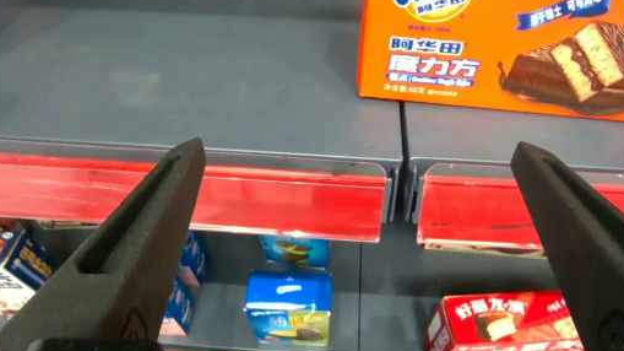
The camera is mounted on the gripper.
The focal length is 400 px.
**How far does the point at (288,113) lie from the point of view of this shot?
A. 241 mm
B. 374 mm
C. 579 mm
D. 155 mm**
A

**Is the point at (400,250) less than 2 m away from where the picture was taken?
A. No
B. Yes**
B

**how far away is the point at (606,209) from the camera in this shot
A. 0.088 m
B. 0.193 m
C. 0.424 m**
A

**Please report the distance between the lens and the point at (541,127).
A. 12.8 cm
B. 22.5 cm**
B

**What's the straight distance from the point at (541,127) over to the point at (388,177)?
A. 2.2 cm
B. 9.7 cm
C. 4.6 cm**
B

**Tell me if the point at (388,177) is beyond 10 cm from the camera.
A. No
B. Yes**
B

